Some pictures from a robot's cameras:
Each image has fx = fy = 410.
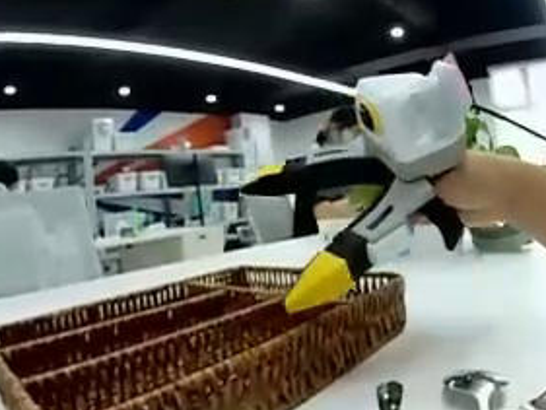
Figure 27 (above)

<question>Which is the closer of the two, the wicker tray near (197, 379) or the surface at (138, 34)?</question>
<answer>wicker tray near (197, 379)</answer>
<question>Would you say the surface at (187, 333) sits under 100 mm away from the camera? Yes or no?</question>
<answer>no</answer>
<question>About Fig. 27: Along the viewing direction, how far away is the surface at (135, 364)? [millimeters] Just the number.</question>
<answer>261</answer>
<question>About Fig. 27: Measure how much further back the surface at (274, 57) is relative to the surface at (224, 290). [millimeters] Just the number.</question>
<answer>4149</answer>
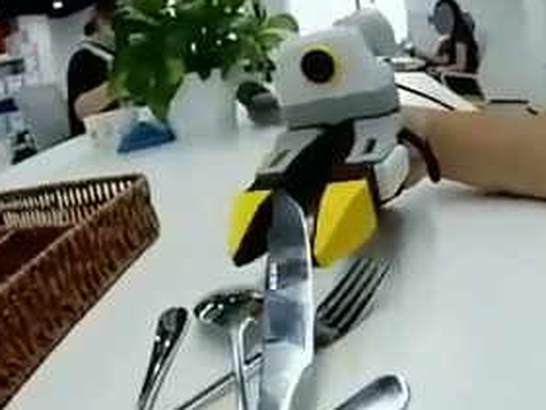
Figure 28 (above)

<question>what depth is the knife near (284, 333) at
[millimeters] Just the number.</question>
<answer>136</answer>
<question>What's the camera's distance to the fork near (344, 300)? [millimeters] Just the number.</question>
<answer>212</answer>
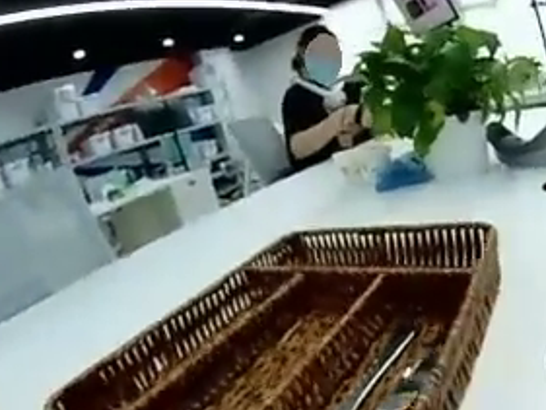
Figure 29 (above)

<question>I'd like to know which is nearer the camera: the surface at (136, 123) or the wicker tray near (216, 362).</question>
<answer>wicker tray near (216, 362)</answer>
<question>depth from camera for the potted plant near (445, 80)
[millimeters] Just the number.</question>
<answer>652</answer>
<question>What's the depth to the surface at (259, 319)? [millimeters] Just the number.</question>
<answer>336</answer>
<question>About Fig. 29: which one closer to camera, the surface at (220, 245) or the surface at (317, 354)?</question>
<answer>surface at (317, 354)</answer>
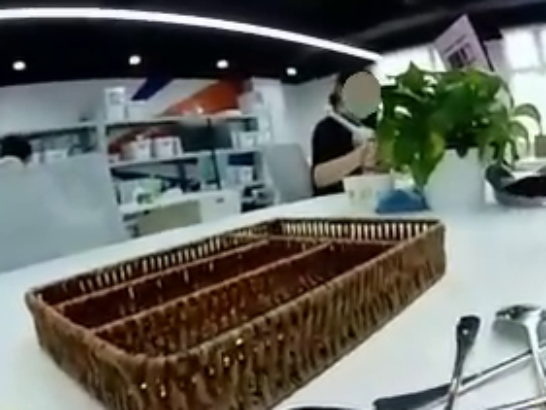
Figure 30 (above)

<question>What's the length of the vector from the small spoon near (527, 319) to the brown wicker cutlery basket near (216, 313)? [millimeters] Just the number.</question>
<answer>219</answer>
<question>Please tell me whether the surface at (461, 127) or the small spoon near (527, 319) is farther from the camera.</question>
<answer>surface at (461, 127)</answer>
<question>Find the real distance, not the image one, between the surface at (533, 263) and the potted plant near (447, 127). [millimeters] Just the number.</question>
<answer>416</answer>
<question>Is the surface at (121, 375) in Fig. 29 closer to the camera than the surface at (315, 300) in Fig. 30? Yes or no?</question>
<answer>no</answer>
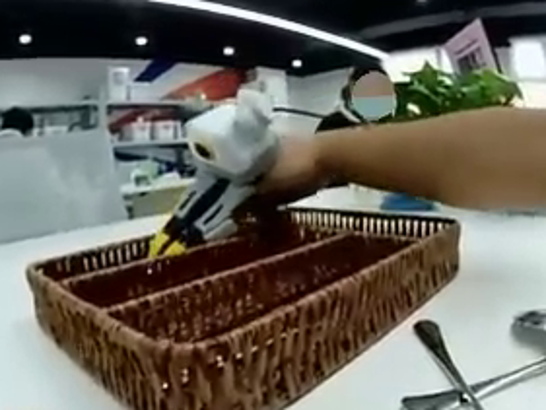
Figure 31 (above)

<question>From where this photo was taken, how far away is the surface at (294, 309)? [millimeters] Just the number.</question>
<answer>189</answer>
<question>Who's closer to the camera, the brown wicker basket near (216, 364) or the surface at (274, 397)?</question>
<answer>brown wicker basket near (216, 364)</answer>
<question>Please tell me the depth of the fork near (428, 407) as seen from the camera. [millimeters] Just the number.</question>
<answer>169</answer>
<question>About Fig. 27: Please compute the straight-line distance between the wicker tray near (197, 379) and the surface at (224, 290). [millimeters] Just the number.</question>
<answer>237</answer>
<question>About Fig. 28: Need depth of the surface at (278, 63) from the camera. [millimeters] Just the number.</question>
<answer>262</answer>
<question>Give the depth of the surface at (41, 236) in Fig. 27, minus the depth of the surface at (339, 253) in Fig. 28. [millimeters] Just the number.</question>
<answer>758</answer>
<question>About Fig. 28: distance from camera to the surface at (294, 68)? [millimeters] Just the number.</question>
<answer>259</answer>
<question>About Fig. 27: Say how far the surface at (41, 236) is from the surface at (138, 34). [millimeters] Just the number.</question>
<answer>3232</answer>
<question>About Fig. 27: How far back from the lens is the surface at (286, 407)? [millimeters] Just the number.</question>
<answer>246</answer>
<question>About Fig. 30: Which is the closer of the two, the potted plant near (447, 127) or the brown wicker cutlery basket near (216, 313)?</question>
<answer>brown wicker cutlery basket</answer>
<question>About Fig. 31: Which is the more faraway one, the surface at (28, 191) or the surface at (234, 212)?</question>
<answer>surface at (28, 191)</answer>
